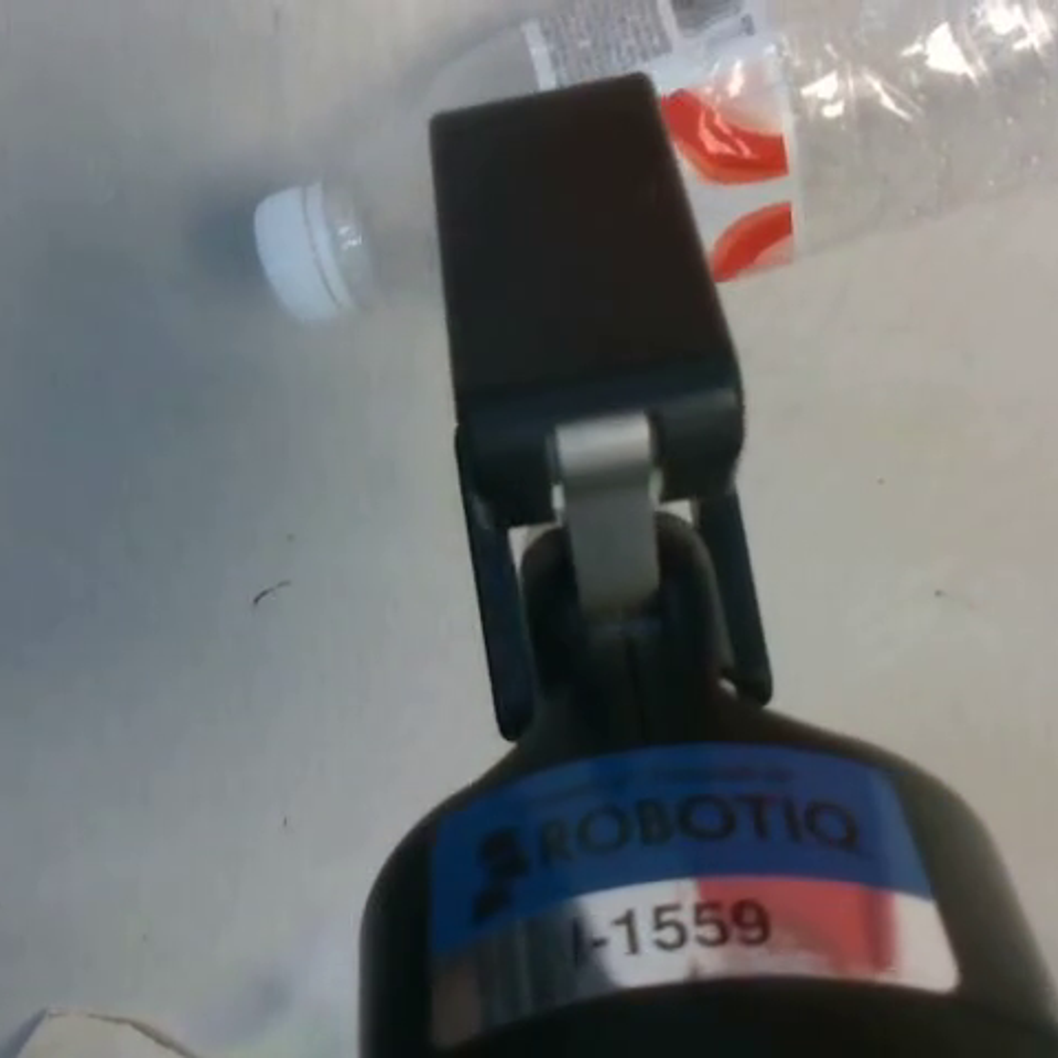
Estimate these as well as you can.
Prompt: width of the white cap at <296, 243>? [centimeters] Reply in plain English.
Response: It measures about 1.8 centimetres.

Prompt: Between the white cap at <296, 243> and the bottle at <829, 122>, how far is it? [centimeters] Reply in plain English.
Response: I get 12.0 centimetres.

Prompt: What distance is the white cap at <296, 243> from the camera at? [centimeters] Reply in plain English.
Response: The white cap at <296, 243> sits about 31.5 centimetres away.

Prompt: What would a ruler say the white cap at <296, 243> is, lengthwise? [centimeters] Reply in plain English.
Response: Maybe 3.1 centimetres.

